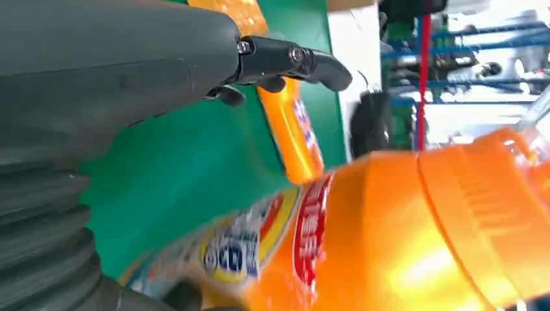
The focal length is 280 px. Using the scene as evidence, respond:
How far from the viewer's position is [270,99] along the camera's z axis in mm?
439

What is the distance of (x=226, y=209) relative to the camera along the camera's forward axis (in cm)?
43.2
